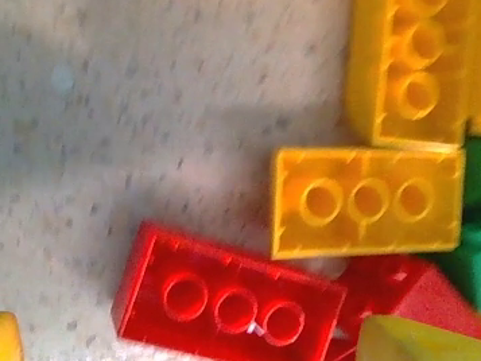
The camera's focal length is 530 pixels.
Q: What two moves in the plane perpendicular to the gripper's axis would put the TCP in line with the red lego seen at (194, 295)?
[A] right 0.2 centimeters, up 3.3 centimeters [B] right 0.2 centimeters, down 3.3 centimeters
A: B
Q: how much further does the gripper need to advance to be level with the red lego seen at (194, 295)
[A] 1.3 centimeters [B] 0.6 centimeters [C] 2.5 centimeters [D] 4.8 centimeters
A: D
